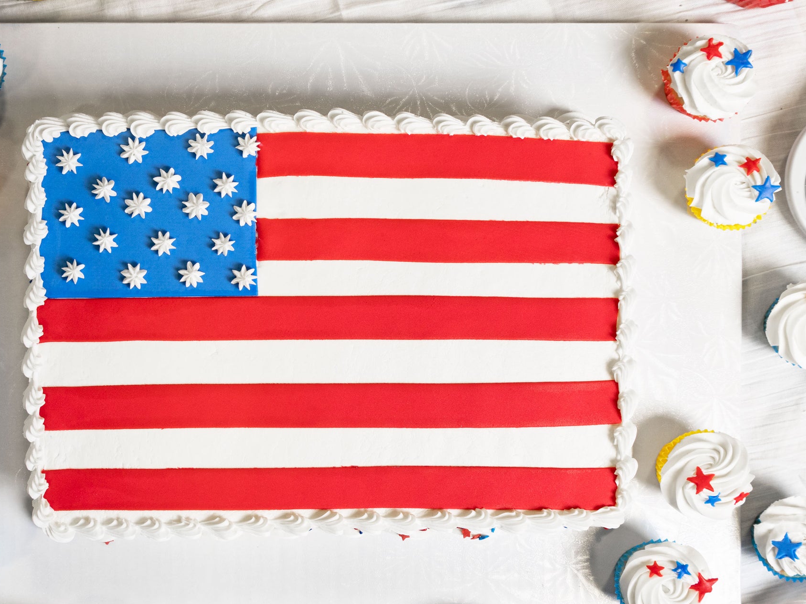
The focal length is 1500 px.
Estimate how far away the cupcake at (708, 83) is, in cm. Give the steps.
Endpoints: (662, 76), (753, 76)
Physical size: about 5.0 cm
Apparent size = 753 - 662 = 91 px
Distance from the camera = focal length * physical size / apparent size = 1500 * 5.0 / 91 = 82.4 cm
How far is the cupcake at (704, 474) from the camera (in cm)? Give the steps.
Endpoints: (656, 475), (753, 476)
Physical size: about 5.4 cm
Apparent size = sqrt((753 - 656)^2 + (476 - 475)^2) = 97 px
Distance from the camera = focal length * physical size / apparent size = 1500 * 5.4 / 97 = 83.5 cm
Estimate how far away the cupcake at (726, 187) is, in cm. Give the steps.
Endpoints: (685, 187), (780, 187)
Physical size: about 5.3 cm
Apparent size = 780 - 685 = 95 px
Distance from the camera = focal length * physical size / apparent size = 1500 * 5.3 / 95 = 83.7 cm
